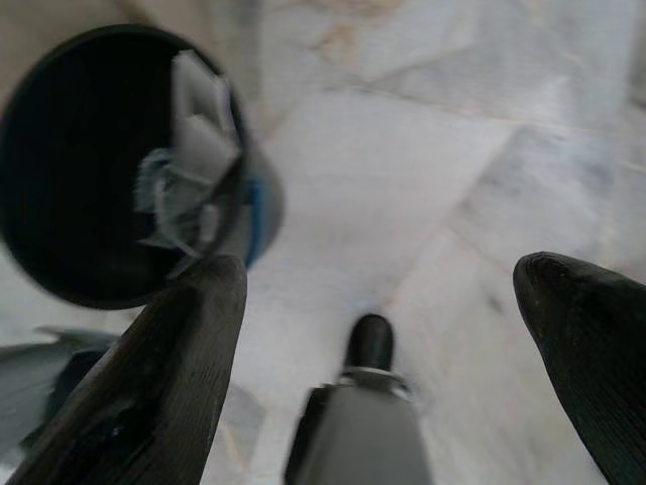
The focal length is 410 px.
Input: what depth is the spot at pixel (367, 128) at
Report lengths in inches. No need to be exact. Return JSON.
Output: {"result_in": 26}
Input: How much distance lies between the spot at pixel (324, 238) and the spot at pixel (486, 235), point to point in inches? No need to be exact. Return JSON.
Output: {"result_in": 10}
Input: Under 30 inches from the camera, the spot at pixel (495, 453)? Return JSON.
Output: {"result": true}
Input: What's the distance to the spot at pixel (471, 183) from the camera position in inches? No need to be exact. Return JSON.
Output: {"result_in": 25}
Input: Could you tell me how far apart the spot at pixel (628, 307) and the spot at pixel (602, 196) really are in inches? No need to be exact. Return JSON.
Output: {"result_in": 27}
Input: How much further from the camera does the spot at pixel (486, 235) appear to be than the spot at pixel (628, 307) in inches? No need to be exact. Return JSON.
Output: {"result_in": 23}
